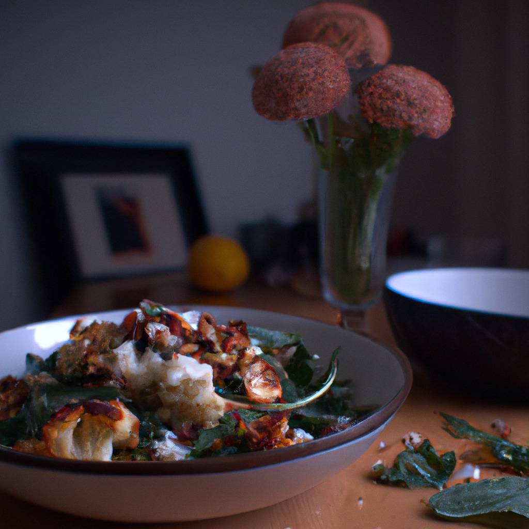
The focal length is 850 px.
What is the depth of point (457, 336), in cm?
57.3
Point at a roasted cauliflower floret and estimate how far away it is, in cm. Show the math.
Pixel: (86, 432)
Edge pixels: (14, 446), (139, 422)
Apparent size = √((139 − 14)² + (446 − 422)²) = 127 px
Real size ≈ 6.6 cm
Distance = focal length × real size ÷ apparent size = 850 × 6.6 ÷ 127 = 44.2 cm
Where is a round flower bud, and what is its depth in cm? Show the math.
Pixel: (300, 83)
Edge pixels: (252, 102), (346, 65)
Apparent size = √((346 − 252)² + (102 − 65)²) = 101 px
Real size ≈ 6.7 cm
Distance = focal length × real size ÷ apparent size = 850 × 6.7 ÷ 101 = 56.4 cm
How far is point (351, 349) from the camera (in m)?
0.559
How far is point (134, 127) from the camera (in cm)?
125.6
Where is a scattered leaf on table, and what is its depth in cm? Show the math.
Pixel: (417, 467)
Edge pixels: (375, 474), (455, 461)
Apparent size = √((455 − 375)² + (474 − 461)²) = 81 px
Real size ≈ 4.8 cm
Distance = focal length × real size ÷ apparent size = 850 × 4.8 ÷ 81 = 50.4 cm
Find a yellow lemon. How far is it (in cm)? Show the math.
Pixel: (217, 263)
Edge pixels: (188, 255), (248, 271)
Apparent size = √((248 − 188)² + (271 − 255)²) = 62 px
Real size ≈ 7.7 cm
Distance = focal length × real size ÷ apparent size = 850 × 7.7 ÷ 62 = 105.6 cm
